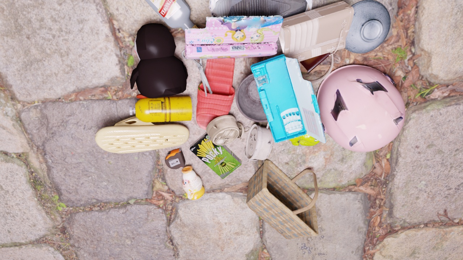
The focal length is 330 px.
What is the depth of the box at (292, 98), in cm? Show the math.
Edges: (274, 56), (300, 135)
Real span ≈ 21.4 cm
Span in the image = √((300 − 274)² + (135 − 56)²) = 83 px
Distance = focal length × real span ÷ span in the image = 330 × 21.4 ÷ 83 = 85.1 cm
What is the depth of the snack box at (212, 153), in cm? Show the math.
Edges: (198, 139), (233, 171)
Real span ≈ 14.7 cm
Span in the image = √((233 − 198)² + (171 − 139)²) = 47 px
Distance = focal length × real span ÷ span in the image = 330 × 14.7 ÷ 47 = 103.2 cm
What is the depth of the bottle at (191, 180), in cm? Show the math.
Edges: (186, 165), (197, 199)
Real span ≈ 11.2 cm
Span in the image = √((197 − 186)² + (199 − 165)²) = 36 px
Distance = focal length × real span ÷ span in the image = 330 × 11.2 ÷ 36 = 102.7 cm
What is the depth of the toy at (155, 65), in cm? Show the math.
Edges: (158, 23), (158, 97)
Real span ≈ 18.8 cm
Span in the image = 97 − 23 = 74 px
Distance = focal length × real span ÷ span in the image = 330 × 18.8 ÷ 74 = 83.8 cm
